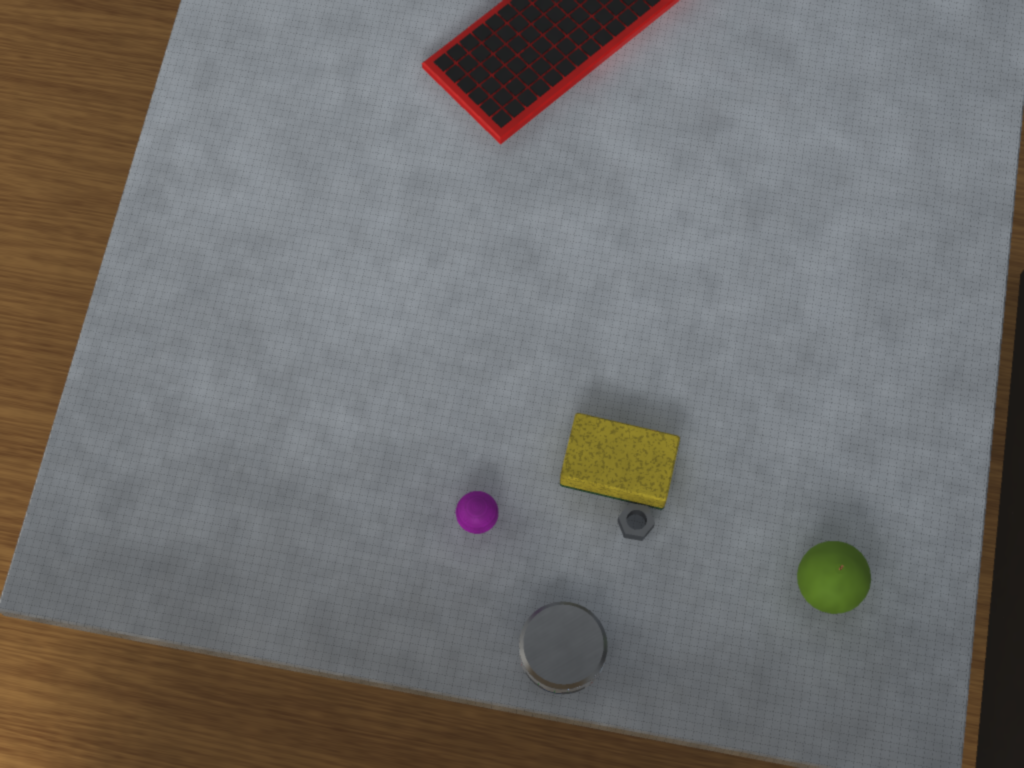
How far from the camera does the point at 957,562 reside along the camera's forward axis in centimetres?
166.1

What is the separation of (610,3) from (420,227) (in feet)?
1.117

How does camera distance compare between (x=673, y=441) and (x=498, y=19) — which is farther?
(x=498, y=19)

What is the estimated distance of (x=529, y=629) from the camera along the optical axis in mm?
1602

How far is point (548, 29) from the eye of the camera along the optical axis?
185.9cm

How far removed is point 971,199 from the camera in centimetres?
180.1

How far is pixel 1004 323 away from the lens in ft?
8.943

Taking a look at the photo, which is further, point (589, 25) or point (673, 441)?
point (589, 25)

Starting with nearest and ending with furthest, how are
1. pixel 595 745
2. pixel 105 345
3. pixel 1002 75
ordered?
pixel 105 345 < pixel 1002 75 < pixel 595 745

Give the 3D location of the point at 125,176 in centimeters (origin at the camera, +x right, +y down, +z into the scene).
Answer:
(-65.3, -35.0, 281.8)

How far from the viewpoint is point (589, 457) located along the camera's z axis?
1663 millimetres

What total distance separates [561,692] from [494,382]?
33.0 cm

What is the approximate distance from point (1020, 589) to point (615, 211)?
99.0cm

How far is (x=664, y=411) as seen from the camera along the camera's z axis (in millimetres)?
1716

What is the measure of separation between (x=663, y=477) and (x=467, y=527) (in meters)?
0.200

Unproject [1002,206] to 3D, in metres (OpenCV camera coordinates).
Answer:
(0.528, -0.191, 1.798)

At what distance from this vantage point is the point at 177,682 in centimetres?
252.0
